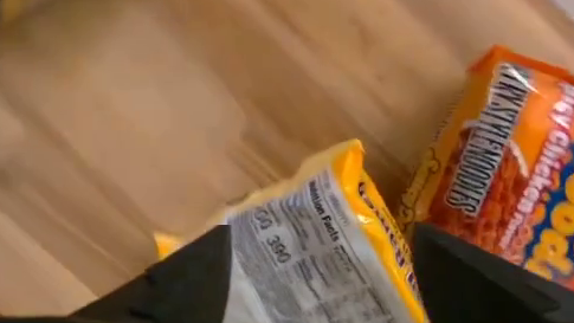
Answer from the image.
From the look of it, the point at (400, 85) is 19.8 cm from the camera.
From the look of it, the orange packet at (536, 186) is 16.1 cm from the camera.
From the look of it, the point at (136, 183) is 20.4 cm from the camera.
From the look of it, the point at (140, 55) is 20.0 cm from the camera.
From the look of it, the point at (24, 226) is 20.6 cm from the camera.
From the look of it, the point at (563, 46) is 19.5 cm from the camera.
